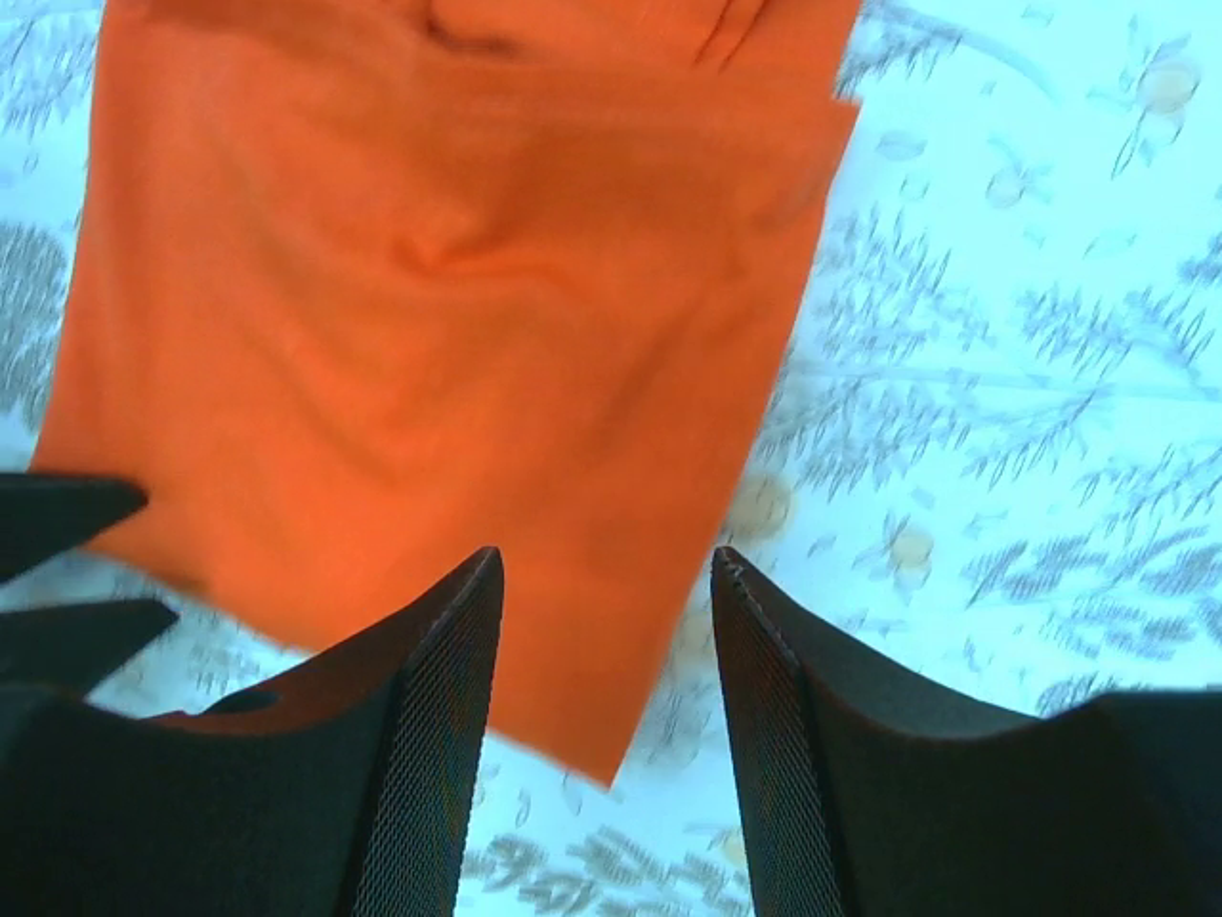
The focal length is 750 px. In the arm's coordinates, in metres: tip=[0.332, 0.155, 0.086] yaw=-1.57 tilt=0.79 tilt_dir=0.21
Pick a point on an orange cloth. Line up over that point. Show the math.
Orange cloth: pixel (440, 281)
Where the gripper would land: (652, 514)
Offset right in the image ≈ -0.058 m
Offset up in the image ≈ 0.064 m
Image right, in the arm's axes = (cos(yaw), sin(yaw)) = (cos(-1.57), sin(-1.57)) = (0.001, -1.000)
Image up, in the arm's axes = (-sin(yaw), cos(yaw)) = (1.000, 0.001)
Move = offset right * image right + offset up * image up = -0.058 * (0.001, -1.000) + 0.064 * (1.000, 0.001) = (0.064, 0.058) m
Target = tip + move = (0.332, 0.155) + (0.064, 0.058) = (0.396, 0.213) m
Length of the move = sqrt(0.064^2 + 0.058^2) = 0.086 m
Lined up already (within 0.02 m)? 0.086 >= 0.02, so no
